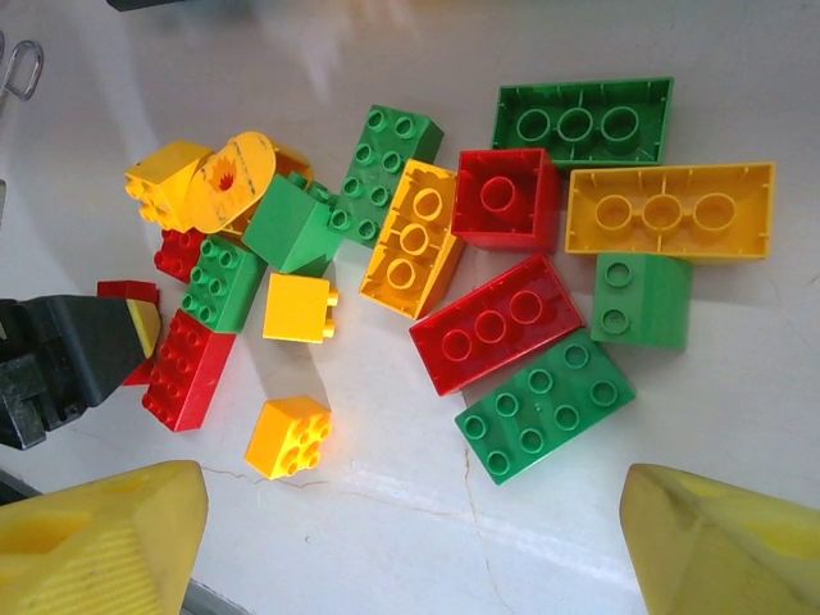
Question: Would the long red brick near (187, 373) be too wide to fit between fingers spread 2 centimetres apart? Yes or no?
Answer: yes

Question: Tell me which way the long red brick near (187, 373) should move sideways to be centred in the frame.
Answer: right

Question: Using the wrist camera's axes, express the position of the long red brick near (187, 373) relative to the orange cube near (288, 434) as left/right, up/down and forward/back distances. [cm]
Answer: left by 7 centimetres, up by 2 centimetres, forward by 5 centimetres

